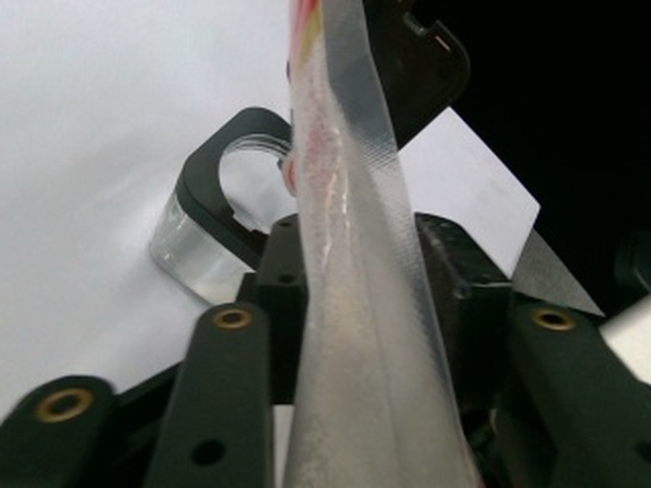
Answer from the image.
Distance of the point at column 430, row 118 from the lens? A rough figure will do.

around 21 centimeters

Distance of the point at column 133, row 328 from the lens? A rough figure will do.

around 23 centimeters

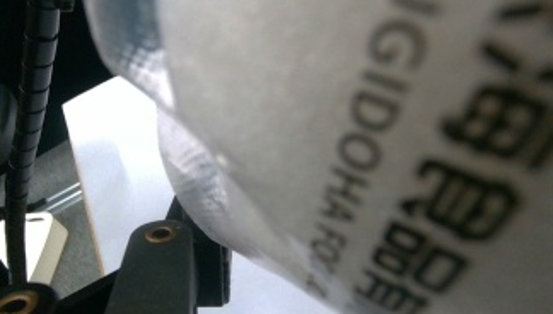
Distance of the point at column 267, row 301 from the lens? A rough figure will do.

around 20 centimeters

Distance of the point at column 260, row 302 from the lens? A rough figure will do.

around 20 centimeters

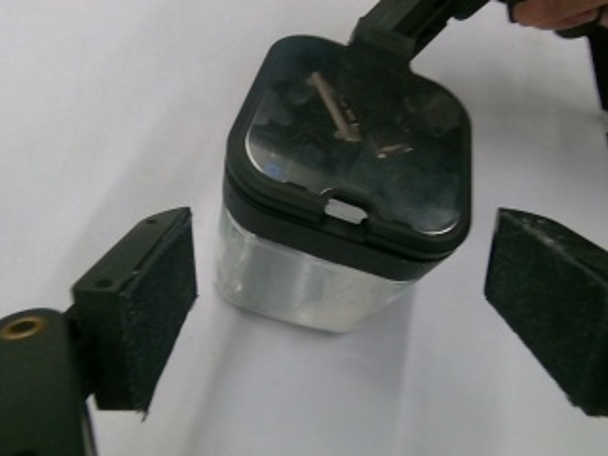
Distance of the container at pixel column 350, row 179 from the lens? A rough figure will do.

around 12 centimeters

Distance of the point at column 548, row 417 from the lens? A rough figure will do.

around 19 centimeters

